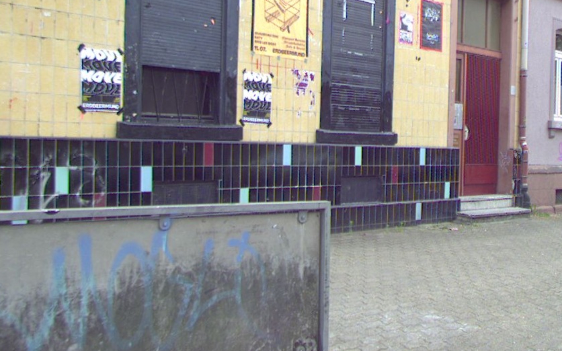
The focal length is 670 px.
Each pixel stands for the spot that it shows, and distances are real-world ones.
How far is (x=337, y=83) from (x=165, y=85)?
2.44 meters

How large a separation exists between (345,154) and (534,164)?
16.2 feet

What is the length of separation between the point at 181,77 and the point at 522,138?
679 centimetres

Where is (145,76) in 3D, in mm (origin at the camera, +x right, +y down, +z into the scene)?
(-1443, -1020, 7275)

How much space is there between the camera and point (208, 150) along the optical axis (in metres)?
7.44

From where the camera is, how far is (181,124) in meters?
7.20

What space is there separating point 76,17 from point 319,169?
3.43 metres

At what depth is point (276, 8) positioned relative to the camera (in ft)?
26.4

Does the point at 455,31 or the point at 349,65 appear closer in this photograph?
the point at 349,65

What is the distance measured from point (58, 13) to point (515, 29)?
8014 millimetres

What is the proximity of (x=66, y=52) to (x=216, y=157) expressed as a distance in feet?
6.21

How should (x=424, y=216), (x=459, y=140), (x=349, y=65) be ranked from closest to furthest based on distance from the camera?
(x=349, y=65) < (x=424, y=216) < (x=459, y=140)

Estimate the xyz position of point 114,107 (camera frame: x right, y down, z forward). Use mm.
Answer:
(-1665, -667, 6844)

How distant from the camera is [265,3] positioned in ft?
26.0

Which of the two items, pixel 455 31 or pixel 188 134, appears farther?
pixel 455 31

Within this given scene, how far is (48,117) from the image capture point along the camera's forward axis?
6455 millimetres

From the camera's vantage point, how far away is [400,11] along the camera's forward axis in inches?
372

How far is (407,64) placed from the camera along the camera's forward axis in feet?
31.5

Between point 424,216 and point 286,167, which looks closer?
point 286,167

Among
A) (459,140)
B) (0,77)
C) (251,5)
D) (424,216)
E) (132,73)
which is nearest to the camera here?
(0,77)

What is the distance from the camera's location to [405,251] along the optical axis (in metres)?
7.74

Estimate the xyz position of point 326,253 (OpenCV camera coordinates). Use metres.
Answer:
(0.50, 0.81, 7.24)

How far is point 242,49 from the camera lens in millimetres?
7773
